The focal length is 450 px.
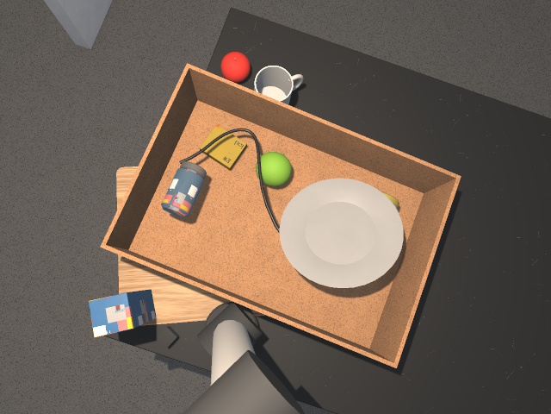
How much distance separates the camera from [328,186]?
0.990 metres

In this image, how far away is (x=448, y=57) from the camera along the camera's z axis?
2141 mm

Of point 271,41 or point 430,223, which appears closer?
point 430,223

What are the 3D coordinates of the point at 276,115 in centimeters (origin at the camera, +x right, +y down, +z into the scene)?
(0.3, -19.7, 95.7)

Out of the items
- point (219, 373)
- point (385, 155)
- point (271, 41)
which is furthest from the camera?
point (271, 41)

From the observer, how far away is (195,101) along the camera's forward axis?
1.044m

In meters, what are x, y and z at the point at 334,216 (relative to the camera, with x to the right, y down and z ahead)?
(0.127, 0.020, 0.961)

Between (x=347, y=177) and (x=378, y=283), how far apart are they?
0.257 metres

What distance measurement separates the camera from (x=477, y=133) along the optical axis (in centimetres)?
110.3

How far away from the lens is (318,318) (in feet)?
3.294

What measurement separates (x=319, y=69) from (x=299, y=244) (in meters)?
0.455

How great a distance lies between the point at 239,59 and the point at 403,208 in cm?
51.7

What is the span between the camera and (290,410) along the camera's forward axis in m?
0.429

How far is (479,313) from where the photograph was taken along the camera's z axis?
1.034m

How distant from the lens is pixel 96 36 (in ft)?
6.678

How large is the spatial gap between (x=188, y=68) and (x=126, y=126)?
118.8 centimetres

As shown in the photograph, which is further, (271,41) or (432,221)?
(271,41)

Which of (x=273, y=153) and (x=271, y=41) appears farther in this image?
(x=271, y=41)

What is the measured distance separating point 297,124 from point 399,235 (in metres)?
0.317

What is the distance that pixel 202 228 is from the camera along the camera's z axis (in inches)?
40.04

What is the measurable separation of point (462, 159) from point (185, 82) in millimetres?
681

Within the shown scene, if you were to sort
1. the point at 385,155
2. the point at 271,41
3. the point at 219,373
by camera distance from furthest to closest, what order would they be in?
the point at 271,41
the point at 385,155
the point at 219,373

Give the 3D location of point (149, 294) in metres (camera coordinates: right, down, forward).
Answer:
(-0.272, 0.188, 0.960)
